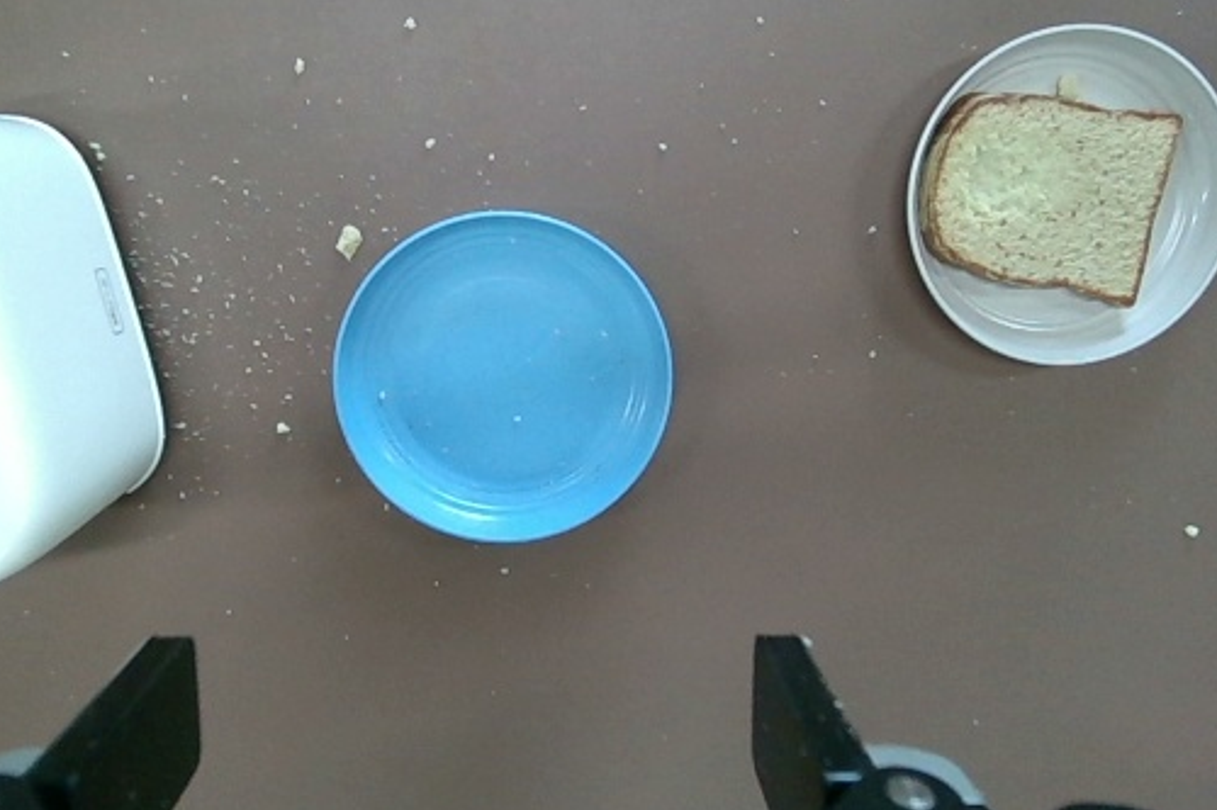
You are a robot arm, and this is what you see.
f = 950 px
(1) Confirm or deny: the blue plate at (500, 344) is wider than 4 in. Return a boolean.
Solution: True
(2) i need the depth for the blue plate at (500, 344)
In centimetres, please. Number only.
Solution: 56.5
